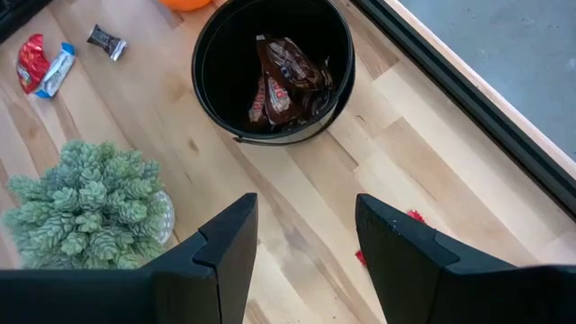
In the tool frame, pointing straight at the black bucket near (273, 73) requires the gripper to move up.
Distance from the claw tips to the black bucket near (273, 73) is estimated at 23.7 centimetres.
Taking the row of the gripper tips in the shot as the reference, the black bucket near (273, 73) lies above it.
